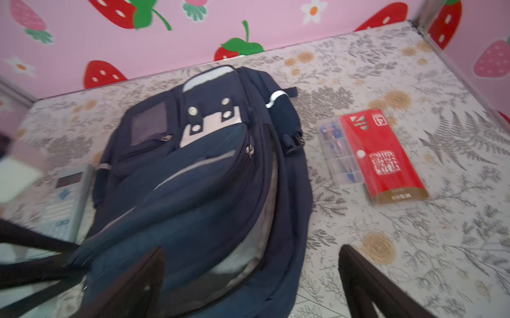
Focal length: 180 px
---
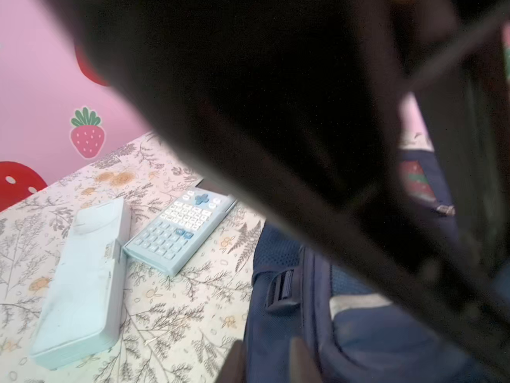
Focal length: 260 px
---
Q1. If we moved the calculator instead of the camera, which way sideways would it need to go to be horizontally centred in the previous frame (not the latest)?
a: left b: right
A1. b

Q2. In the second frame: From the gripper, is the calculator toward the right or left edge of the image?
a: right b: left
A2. b

